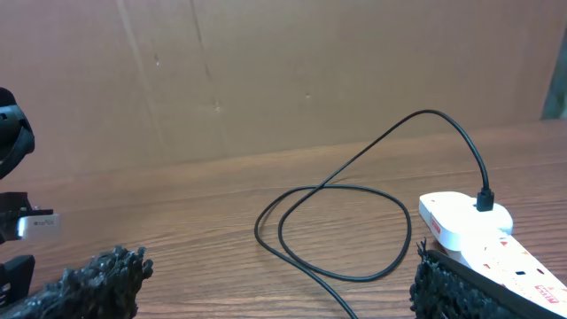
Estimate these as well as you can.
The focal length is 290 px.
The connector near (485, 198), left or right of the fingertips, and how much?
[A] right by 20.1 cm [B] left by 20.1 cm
A

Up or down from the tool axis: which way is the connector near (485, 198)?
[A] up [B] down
B

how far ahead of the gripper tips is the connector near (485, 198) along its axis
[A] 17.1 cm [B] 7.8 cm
A

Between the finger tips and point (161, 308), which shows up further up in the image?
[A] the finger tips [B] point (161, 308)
A

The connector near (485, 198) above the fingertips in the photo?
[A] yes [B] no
A

